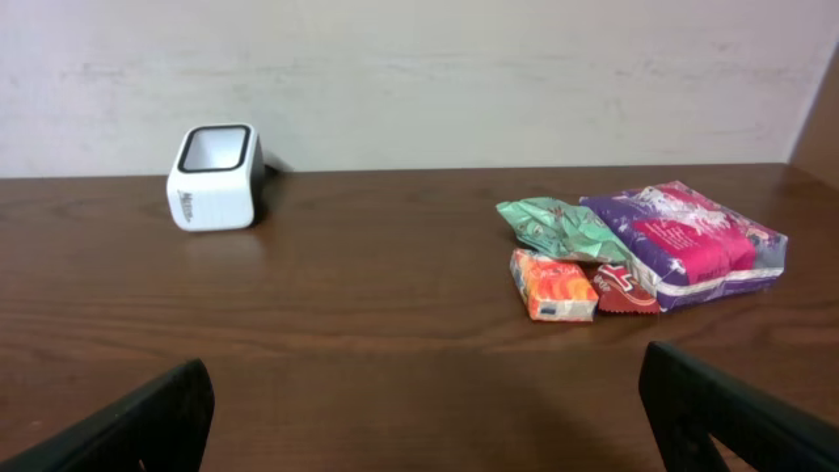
### A point further along the ray from the larger purple packet at [705, 257] past the green packet at [557, 227] lies on which side of the green packet at [557, 227], right or left?
A: right
B: left
B

### Rotate the picture so its left edge becomes the top. Is the larger purple packet at [705, 257] now below or above the green packet at [557, 227]?
A: below
B: above
A

### Suppose the small orange packet at [557, 293] gets flicked horizontally so it crosses the whole picture before leaving. Does it go left or right?
A: right
B: left
B

